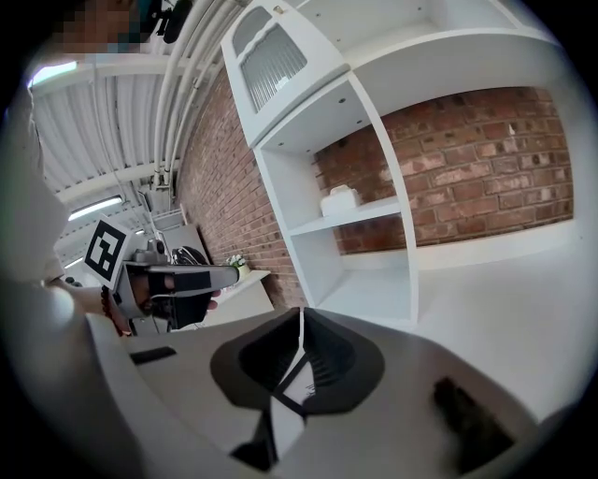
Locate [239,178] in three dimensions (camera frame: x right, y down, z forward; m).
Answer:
(-0.452, -0.441, 0.921)

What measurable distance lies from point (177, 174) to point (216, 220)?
6.605ft

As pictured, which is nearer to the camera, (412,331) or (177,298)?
(177,298)

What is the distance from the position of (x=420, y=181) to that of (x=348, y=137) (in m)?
0.30

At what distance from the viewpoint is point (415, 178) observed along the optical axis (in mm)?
378

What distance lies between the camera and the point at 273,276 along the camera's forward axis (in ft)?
3.50

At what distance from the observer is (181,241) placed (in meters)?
1.68

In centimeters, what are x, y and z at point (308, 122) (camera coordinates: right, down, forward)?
(1.5, -27.0, 26.9)

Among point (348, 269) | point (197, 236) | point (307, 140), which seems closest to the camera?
point (307, 140)

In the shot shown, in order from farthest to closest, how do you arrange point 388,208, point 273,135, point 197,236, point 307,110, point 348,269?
point 197,236
point 348,269
point 273,135
point 307,110
point 388,208

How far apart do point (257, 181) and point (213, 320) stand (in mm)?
908

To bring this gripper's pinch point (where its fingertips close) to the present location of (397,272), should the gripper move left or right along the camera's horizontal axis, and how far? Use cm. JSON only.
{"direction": "right", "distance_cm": 31.9}

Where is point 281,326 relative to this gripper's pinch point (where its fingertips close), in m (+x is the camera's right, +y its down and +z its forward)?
(-0.006, 0.002, -0.025)

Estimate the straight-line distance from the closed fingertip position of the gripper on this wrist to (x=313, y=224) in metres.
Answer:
0.22

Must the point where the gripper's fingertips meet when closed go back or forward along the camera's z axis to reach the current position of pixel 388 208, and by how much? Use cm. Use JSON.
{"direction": "forward", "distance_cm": 9.9}

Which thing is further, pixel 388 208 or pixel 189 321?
pixel 388 208

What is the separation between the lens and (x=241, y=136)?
77.5cm

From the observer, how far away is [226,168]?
98.8cm

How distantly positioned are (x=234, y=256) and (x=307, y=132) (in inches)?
41.07

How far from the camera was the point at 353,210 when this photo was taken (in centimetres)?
31.6

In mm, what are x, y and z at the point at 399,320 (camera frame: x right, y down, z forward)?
(213, 178, 249)

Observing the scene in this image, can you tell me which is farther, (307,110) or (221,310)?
(221,310)

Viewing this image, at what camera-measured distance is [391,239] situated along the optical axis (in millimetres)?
493

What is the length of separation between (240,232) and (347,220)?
1081mm

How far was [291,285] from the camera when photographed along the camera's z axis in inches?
38.01

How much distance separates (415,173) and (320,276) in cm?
47.0

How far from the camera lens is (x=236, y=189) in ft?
3.23
